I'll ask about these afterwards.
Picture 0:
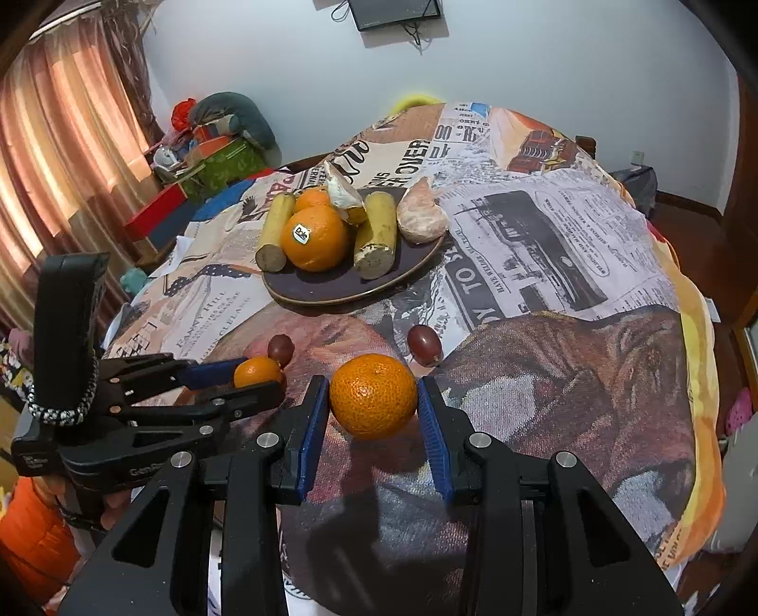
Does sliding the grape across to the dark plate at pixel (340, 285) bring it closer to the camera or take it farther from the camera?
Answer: farther
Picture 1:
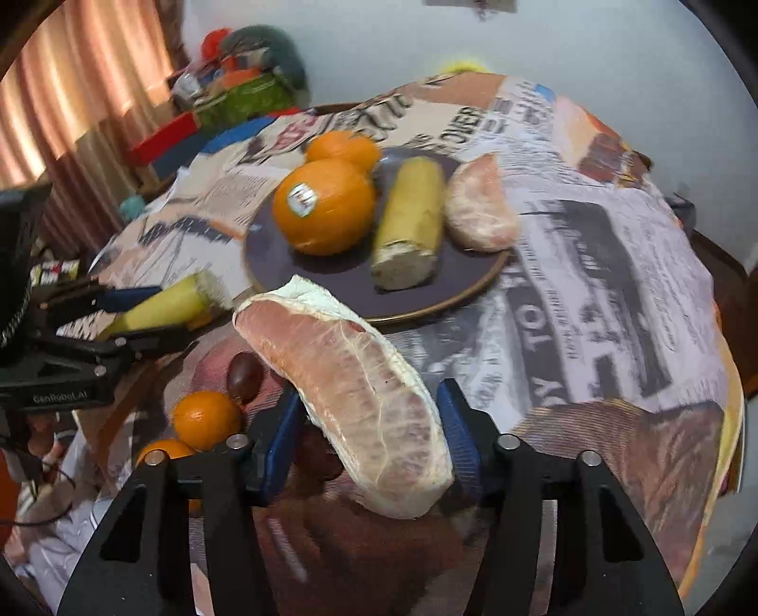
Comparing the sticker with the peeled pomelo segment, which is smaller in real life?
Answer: sticker
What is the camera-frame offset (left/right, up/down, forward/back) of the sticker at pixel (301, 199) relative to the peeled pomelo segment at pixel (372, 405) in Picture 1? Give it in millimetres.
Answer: left: 40; up: 93; forward: 69
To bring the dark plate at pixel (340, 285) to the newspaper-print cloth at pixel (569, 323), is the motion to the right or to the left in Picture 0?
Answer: right
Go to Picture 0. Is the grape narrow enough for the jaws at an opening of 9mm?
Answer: no
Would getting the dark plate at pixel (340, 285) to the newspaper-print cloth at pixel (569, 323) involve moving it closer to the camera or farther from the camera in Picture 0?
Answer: closer
